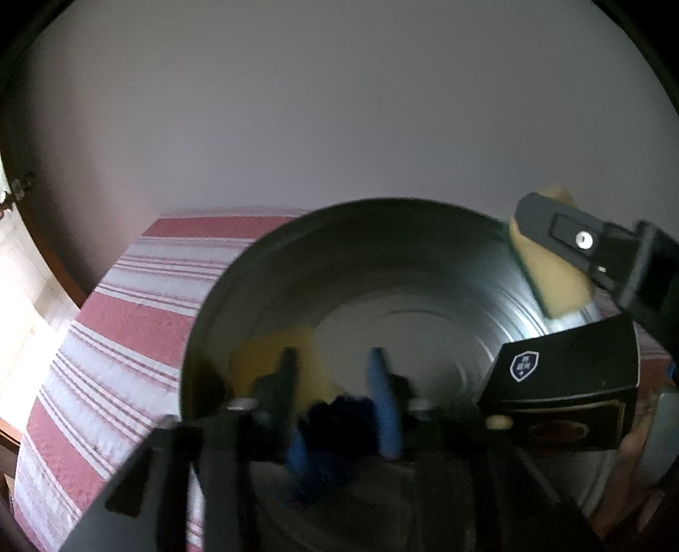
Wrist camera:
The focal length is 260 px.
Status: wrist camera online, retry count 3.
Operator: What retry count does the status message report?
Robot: The status message reports a retry count of 3.
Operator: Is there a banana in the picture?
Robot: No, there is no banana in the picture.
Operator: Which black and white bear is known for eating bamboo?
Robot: The giant panda
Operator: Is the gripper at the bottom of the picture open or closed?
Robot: It is open
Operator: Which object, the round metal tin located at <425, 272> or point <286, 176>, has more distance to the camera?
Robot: Point <286, 176>
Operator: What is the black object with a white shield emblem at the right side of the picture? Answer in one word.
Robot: Box
